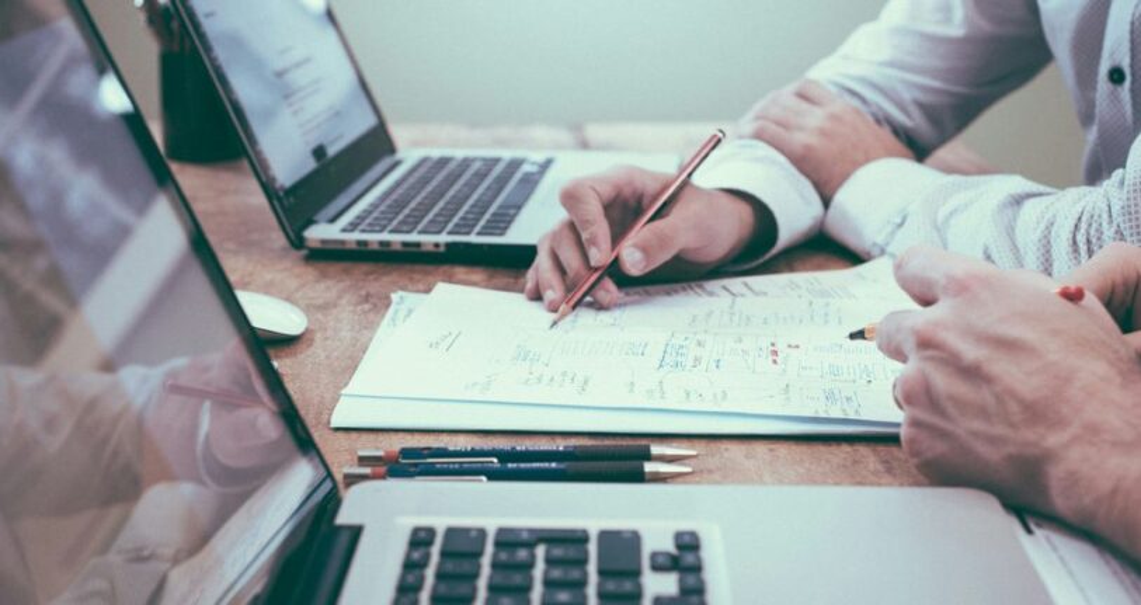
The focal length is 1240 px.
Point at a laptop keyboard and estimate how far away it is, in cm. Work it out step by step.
Position in the image: (454, 197)
Opposite edges: (341, 228), (549, 166)
Size in pixels = √((549 − 341)² + (228 − 166)²) = 217 px
True size ≈ 14.1 cm
Distance from the camera = focal length × true size / size in pixels = 1240 × 14.1 / 217 = 80.6 cm
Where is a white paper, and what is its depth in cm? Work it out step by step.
Position in the image: (639, 355)
Opposite edges: (374, 351), (896, 364)
Size in pixels = √((896 − 374)² + (364 − 351)²) = 522 px
True size ≈ 25.0 cm
Distance from the camera = focal length × true size / size in pixels = 1240 × 25.0 / 522 = 59.4 cm
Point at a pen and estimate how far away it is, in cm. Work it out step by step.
Position in the image: (524, 472)
Opposite edges: (344, 472), (692, 469)
Size in pixels = √((692 − 344)² + (472 − 469)²) = 348 px
True size ≈ 14.3 cm
Distance from the camera = focal length × true size / size in pixels = 1240 × 14.3 / 348 = 51.0 cm
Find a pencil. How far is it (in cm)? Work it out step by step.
Position in the image: (1061, 292)
Opposite edges: (848, 337), (1084, 289)
Size in pixels = √((1084 − 848)² + (337 − 289)²) = 241 px
True size ≈ 10.1 cm
Distance from the camera = focal length × true size / size in pixels = 1240 × 10.1 / 241 = 52.0 cm
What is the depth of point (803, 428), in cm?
54.5
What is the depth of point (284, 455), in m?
0.484
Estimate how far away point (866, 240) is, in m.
0.737
